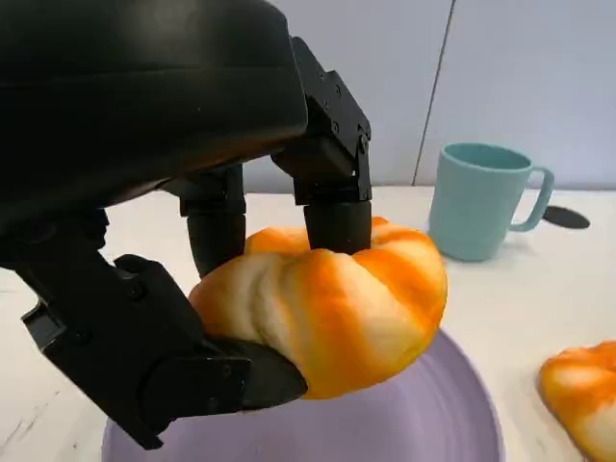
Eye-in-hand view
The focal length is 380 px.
- I need to know which of point [597, 399] and point [498, 391] is farther from the camera.
- point [498, 391]
- I need to know which of point [565, 147] and point [600, 243] is farther from the camera.
- point [565, 147]
- I need to know which of point [557, 356] and point [276, 189] is farther from the camera.
- point [276, 189]
